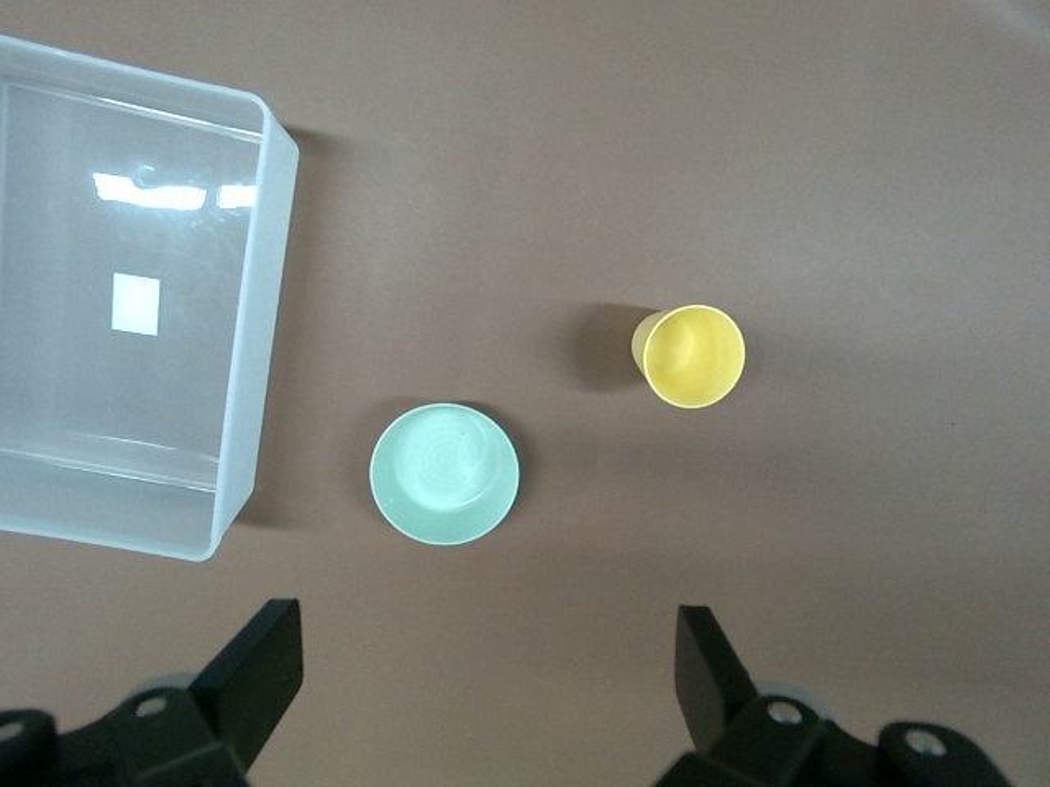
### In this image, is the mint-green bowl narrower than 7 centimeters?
no

